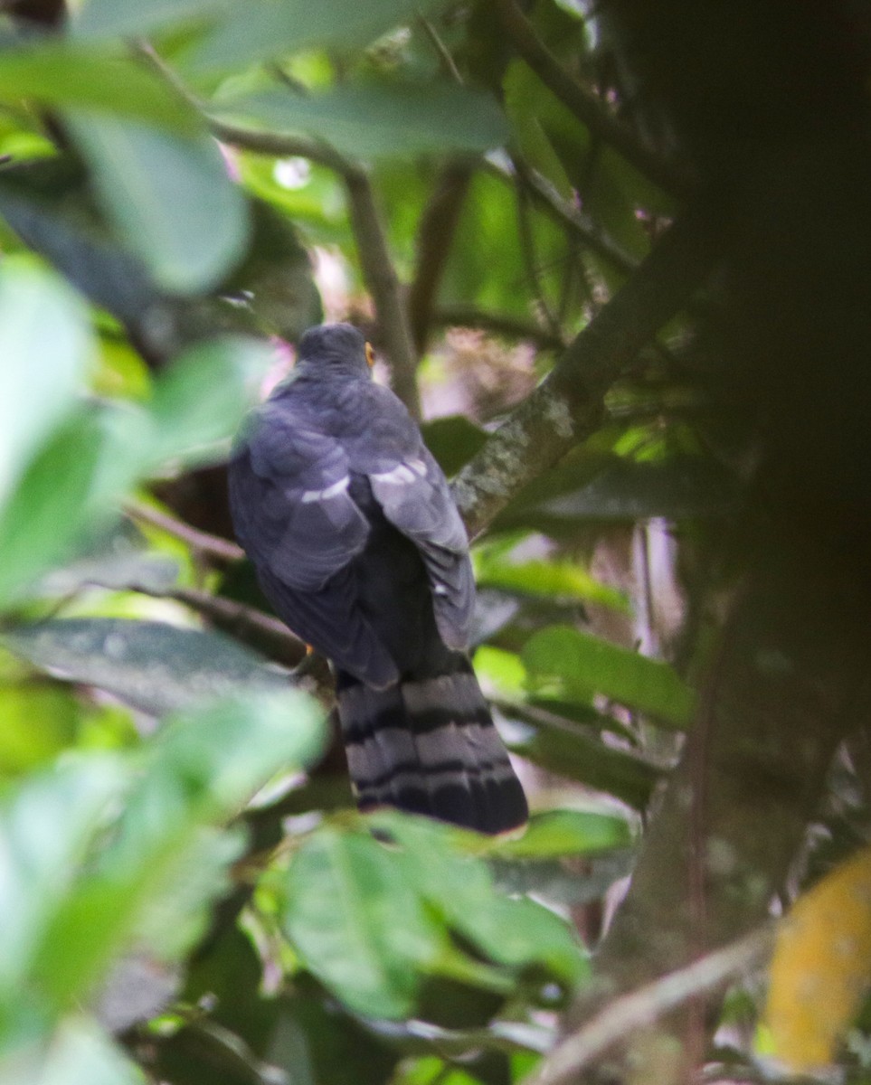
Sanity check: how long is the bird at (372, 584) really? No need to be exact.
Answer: 32 cm
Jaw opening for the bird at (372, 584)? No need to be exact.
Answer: 12 cm
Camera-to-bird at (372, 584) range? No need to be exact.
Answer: 116 cm
